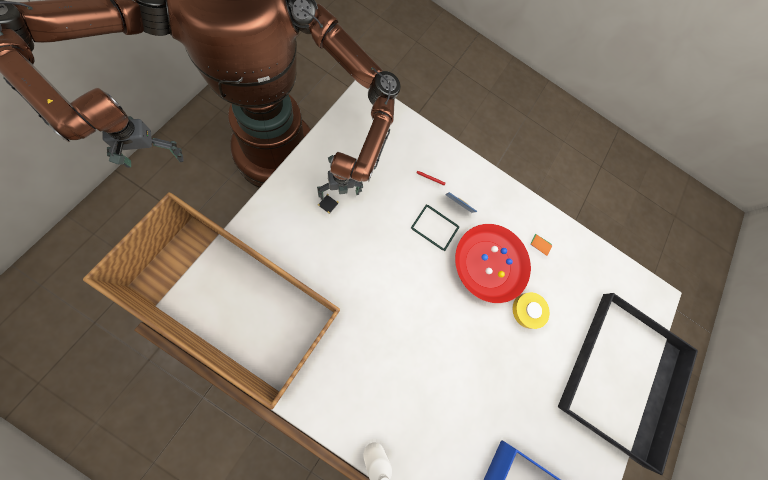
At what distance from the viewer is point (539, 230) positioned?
4.995 ft

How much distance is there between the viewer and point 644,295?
152.7 cm

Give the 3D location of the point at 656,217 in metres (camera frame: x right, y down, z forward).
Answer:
(2.170, -0.179, 2.621)

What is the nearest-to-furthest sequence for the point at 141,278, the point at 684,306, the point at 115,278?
the point at 115,278 → the point at 141,278 → the point at 684,306

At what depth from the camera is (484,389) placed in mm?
1300

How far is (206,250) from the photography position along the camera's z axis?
125.9cm

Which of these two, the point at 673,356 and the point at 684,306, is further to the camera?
the point at 684,306

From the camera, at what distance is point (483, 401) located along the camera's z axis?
50.68 inches

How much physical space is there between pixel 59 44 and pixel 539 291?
2.33m

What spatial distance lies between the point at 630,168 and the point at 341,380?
2861 mm

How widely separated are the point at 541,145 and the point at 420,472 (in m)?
2.41

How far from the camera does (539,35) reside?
100.73 inches

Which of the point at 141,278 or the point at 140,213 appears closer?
the point at 141,278

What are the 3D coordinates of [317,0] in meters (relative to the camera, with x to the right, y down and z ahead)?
(-0.527, -1.899, 2.610)

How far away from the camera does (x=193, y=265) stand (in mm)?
1238

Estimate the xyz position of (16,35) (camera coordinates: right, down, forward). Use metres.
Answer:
(-0.887, -0.494, 0.795)

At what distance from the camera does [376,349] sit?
4.168ft

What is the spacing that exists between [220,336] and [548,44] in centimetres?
299.6

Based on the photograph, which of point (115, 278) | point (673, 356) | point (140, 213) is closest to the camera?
point (115, 278)

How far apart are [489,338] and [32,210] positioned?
238.0 cm

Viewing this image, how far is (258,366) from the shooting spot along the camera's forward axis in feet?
3.90

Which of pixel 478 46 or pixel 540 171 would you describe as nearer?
pixel 540 171

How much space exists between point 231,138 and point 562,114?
255.1 centimetres
